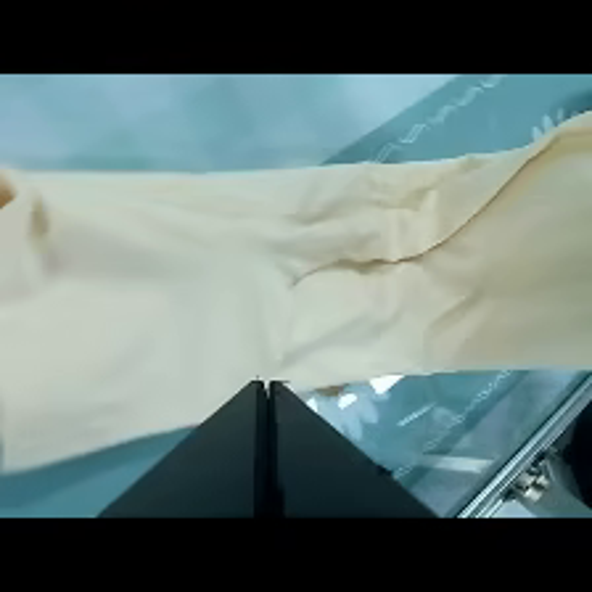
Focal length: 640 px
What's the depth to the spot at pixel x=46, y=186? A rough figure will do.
34 cm

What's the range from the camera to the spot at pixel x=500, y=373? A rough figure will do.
56 cm

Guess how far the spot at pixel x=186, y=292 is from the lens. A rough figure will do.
39 cm

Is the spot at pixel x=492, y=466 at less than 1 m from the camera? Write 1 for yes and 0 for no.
1

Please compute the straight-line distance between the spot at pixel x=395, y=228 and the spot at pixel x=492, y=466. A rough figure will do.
24 cm

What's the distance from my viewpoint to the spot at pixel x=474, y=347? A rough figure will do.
50 cm

